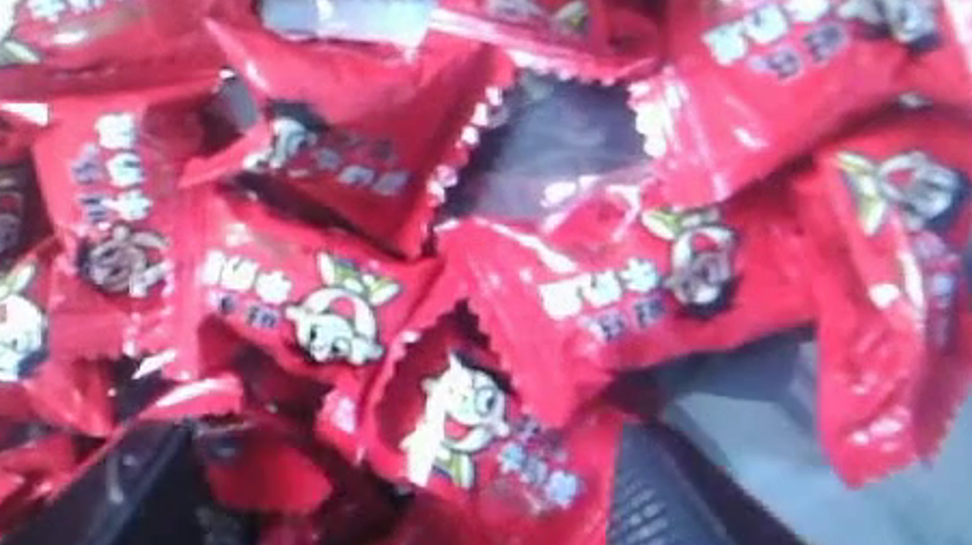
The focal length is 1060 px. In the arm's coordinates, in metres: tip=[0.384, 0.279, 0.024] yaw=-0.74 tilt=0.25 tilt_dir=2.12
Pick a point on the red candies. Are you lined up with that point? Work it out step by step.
Red candies: at (350, 313)
Where the gripper would land: (435, 437)
Gap right in the picture: about -0.011 m
Gap up in the picture: about 0.015 m
Picture right, in the arm's axes = (cos(yaw), sin(yaw)) = (cos(-0.74), sin(-0.74)) = (0.738, -0.674)
Picture up, in the arm's axes = (-sin(yaw), cos(yaw)) = (0.674, 0.738)
Move = gap right * picture right + gap up * picture up = -0.011 * (0.738, -0.674) + 0.015 * (0.674, 0.738) = (0.002, 0.018) m
New position = tip + move = (0.384, 0.279) + (0.002, 0.018) = (0.386, 0.297) m
Distance to move = sqrt(0.002^2 + 0.018^2) = 0.018 m
Lined up (within 0.02 m)? 0.018 < 0.02, so yes
